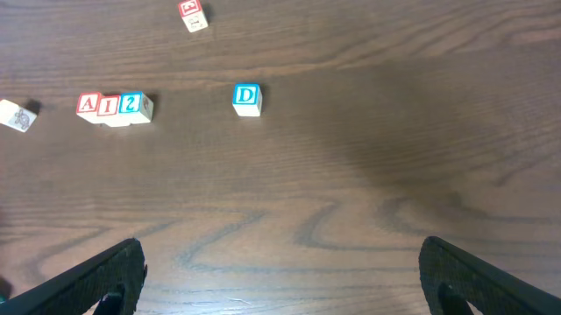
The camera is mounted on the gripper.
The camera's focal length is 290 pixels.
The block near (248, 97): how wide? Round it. 4cm
